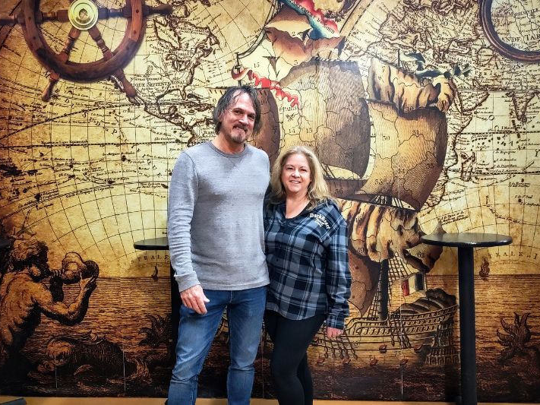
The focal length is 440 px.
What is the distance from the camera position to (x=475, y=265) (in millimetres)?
2527

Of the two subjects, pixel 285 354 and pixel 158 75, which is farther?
pixel 158 75

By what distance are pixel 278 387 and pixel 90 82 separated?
76.8 inches

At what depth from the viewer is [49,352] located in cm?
262

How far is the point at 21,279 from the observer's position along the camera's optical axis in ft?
8.54

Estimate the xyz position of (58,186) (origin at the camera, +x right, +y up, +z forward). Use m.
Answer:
(-1.24, 0.09, 2.60)

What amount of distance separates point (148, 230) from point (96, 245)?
0.33 m

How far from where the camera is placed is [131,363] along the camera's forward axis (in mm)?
2615

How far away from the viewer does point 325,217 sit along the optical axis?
6.23ft

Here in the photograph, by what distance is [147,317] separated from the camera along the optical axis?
2608mm

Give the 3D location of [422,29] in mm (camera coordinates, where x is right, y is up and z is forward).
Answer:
(854, 969, 2483)

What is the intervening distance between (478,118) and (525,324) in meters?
1.19

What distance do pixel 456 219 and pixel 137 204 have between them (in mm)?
1834

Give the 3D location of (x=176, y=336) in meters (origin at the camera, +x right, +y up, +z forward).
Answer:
(-0.49, -0.71, 2.33)

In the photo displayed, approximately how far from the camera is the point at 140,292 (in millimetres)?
2609

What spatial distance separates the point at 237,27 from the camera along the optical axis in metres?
2.52

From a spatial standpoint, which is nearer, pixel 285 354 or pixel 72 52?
pixel 285 354

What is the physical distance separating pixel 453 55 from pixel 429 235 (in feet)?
3.31

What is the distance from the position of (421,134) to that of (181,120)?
1360mm

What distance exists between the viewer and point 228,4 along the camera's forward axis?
2.52 meters
